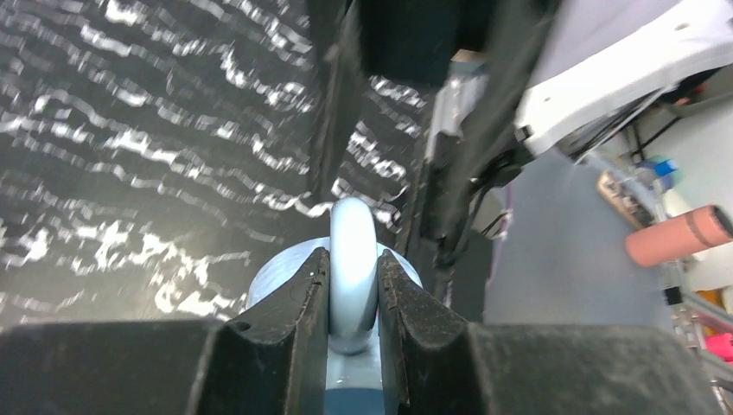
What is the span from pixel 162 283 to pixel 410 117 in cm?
41.5

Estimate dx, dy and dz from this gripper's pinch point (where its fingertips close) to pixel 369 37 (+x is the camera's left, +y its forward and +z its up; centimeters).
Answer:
(-0.7, 1.9, 9.6)

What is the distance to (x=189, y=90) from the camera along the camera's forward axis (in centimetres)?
43.7

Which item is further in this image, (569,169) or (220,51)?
(569,169)

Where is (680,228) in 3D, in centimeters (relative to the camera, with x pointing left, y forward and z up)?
(-52.5, 60.4, -2.9)

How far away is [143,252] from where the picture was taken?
0.336 metres

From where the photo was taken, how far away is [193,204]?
1.232 ft

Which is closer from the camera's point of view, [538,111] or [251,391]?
[251,391]

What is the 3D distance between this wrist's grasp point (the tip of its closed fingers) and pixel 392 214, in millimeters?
331

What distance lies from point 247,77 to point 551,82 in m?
0.363

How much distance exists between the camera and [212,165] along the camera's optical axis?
404mm

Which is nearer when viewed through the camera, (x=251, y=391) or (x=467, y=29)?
(x=251, y=391)

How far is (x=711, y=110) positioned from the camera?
7.303 ft

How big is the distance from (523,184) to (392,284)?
59.0 cm

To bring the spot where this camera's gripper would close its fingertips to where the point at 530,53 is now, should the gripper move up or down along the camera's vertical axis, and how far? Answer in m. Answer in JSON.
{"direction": "up", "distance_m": 0.072}

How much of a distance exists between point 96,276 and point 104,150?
12.9cm

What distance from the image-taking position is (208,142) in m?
0.415

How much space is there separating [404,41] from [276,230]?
0.275m

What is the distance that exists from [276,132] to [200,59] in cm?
13.4

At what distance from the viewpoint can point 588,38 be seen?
1.988ft

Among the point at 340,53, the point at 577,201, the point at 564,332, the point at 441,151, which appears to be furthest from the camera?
the point at 577,201

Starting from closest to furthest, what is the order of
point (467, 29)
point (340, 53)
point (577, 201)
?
point (340, 53) < point (467, 29) < point (577, 201)

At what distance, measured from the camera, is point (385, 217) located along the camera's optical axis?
1.541 ft

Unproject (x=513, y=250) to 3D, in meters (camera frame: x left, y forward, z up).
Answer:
(-0.224, 0.541, -0.057)

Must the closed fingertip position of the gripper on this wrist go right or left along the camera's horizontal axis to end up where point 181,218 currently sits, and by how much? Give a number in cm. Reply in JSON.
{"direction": "left", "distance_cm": 17.2}

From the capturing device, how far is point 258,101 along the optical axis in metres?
0.472

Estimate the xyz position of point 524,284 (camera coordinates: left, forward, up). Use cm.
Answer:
(-22.9, 51.9, -10.2)
